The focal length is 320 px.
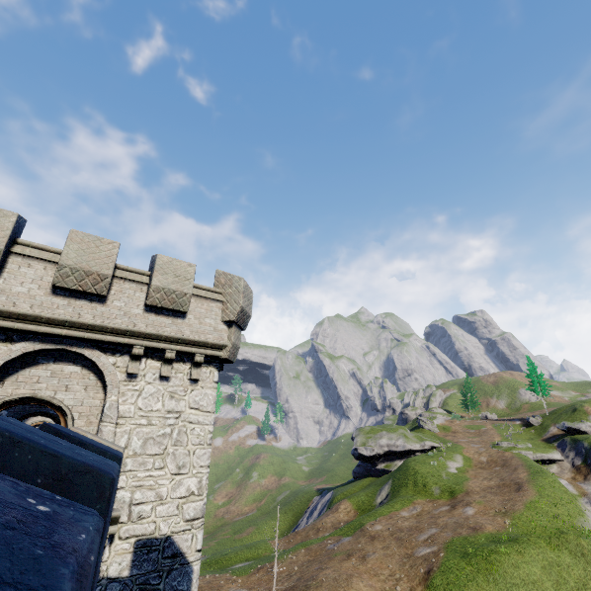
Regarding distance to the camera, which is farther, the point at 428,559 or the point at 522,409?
the point at 522,409

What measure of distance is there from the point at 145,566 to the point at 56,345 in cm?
663

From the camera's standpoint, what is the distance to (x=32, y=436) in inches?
115

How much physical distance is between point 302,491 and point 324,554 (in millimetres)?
40699

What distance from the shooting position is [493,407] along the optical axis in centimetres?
7281

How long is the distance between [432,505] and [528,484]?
956cm

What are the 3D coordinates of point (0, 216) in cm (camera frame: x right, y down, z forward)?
(-801, -213, 867)

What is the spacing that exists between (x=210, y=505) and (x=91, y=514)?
284 feet

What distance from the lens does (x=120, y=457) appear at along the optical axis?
17.5 feet

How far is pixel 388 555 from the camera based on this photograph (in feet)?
83.0

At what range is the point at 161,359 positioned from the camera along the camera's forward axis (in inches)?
427

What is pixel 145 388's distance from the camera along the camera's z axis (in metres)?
10.3

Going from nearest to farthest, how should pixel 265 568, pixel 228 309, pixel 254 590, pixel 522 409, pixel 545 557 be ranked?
pixel 228 309
pixel 545 557
pixel 254 590
pixel 265 568
pixel 522 409

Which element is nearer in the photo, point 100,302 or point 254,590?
point 100,302

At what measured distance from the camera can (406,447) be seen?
48135 mm

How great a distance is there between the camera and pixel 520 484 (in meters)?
31.8

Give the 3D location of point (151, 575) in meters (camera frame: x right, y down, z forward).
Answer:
(-3.96, 7.72, 8.88)

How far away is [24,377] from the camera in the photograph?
8977 millimetres

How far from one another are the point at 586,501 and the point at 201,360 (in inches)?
1722

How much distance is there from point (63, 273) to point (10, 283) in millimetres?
1241

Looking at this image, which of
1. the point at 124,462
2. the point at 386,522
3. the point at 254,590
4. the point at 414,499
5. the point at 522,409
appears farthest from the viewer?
the point at 522,409

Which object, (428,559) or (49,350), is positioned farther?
(428,559)

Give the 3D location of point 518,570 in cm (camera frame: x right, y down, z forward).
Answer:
(1441, 1780, 2052)
